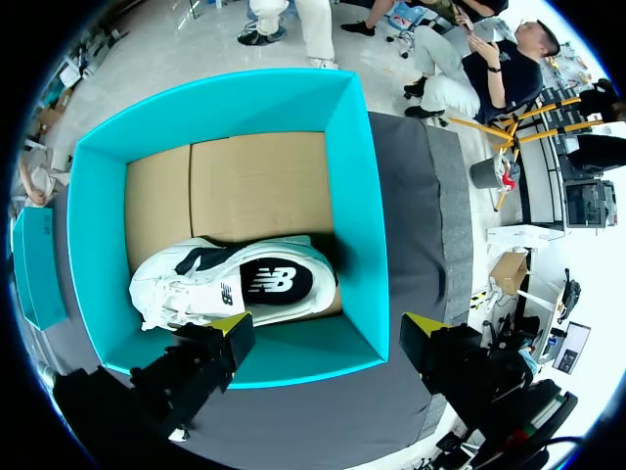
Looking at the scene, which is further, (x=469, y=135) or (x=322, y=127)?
(x=469, y=135)

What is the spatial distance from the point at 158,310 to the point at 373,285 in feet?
0.77

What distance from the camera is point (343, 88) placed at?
0.580ft

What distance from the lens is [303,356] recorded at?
0.642ft

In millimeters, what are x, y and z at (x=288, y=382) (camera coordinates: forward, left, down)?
(156, 38, 131)

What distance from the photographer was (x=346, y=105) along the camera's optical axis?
0.615 feet

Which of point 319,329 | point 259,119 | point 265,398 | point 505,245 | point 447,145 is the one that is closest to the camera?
point 259,119

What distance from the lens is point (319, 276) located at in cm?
18.4

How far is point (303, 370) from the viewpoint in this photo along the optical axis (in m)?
0.17

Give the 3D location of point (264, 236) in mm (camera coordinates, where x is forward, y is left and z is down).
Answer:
(274, 88, -6)

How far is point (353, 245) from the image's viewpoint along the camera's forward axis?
0.761 feet

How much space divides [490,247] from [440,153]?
159.4 cm

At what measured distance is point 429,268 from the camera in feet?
1.14

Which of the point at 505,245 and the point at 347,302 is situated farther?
the point at 505,245

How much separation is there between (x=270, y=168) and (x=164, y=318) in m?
0.24

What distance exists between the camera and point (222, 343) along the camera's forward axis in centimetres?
6.9

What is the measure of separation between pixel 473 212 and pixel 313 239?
5.231 feet

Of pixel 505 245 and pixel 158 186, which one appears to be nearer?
pixel 158 186

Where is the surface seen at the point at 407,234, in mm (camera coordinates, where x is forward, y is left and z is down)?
(332, -134, -11)

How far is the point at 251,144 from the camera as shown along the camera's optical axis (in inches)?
10.25

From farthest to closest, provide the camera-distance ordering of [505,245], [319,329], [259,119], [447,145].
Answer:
[505,245]
[447,145]
[319,329]
[259,119]

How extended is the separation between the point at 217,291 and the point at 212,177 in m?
0.17

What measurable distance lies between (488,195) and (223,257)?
1.98 m
